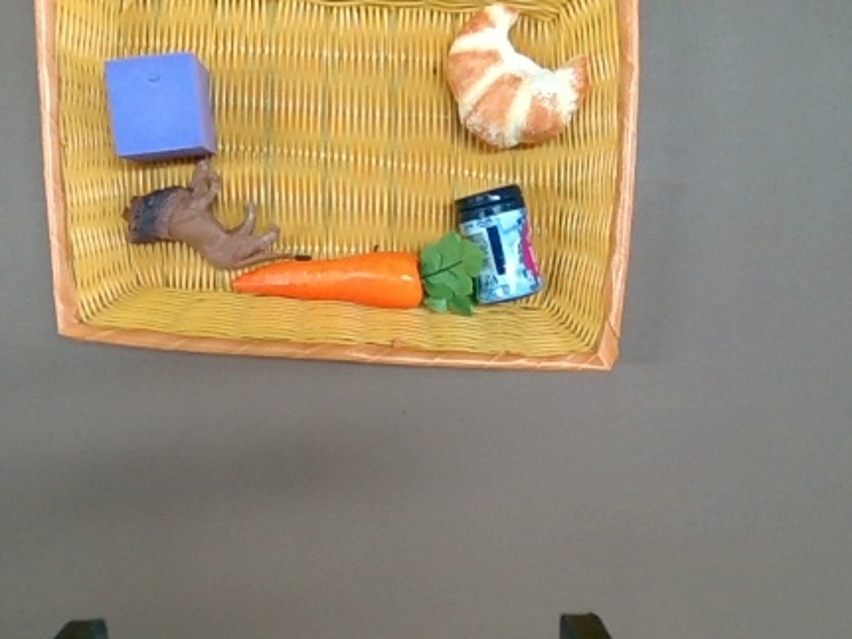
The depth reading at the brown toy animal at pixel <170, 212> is 551 millimetres.
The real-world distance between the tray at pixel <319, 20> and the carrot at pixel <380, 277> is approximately 194 millimetres.
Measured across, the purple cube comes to 64 millimetres.
